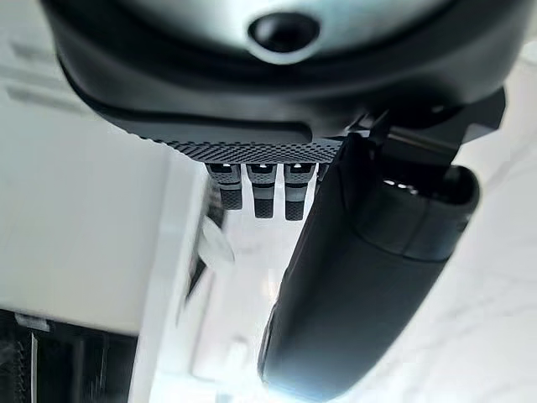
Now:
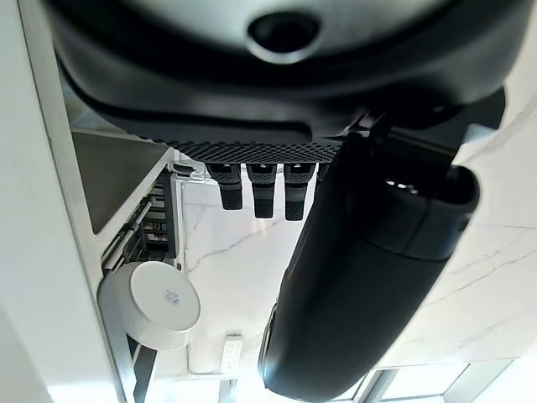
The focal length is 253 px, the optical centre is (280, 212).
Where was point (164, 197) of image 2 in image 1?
hidden
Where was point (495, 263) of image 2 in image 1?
[495, 311]
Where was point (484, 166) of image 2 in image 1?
hidden
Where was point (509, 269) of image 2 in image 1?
[511, 321]
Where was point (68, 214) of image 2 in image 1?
hidden
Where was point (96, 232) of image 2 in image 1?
hidden
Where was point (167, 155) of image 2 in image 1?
hidden
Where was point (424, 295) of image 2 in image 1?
on the gripper
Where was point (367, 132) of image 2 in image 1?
on the gripper
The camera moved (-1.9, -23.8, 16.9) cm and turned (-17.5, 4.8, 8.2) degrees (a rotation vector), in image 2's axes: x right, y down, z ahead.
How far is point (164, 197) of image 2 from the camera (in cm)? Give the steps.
Match in image 1: hidden, so can't triangulate
Depth ≈ 54.1 cm
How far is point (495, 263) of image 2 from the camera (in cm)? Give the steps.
Match in image 1: (495, 311)
Lens distortion: small
With the camera's turn undone = (495, 311) rotated by (17.5, -4.8, -8.2) degrees = (457, 200)
Parallax in y = 200 − 263 = -63 px
Pixels from centre = 200 − 212 = -12 px
Depth = (focal length × move down − pixels from centre × move ahead) / parallax = (253 × (-23.8) − (-12) × 16.9) / (-63) = (-6021.4 − (-202.8)) / (-63) = -5818.6 / (-63) = 92.4 cm
